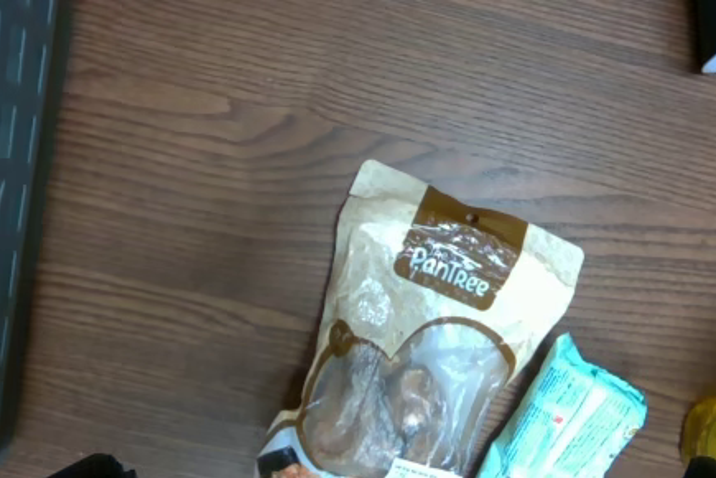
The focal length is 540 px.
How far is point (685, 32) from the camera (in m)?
0.350
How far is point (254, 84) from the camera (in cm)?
33.2
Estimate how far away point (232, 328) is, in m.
0.345
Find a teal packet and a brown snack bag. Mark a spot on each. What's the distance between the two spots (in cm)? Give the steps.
Teal packet: pixel (576, 421), depth ≈ 33.8 cm
Brown snack bag: pixel (453, 277), depth ≈ 33.7 cm
Gap in the image plane ≈ 12.0 cm
Depth gap = 33.8 - 33.7 = 0.1 cm
Distance = sqrt(gap in the image plane^2 + depth gap^2) = sqrt(12.0^2 + 0.1^2) = 12.0 cm
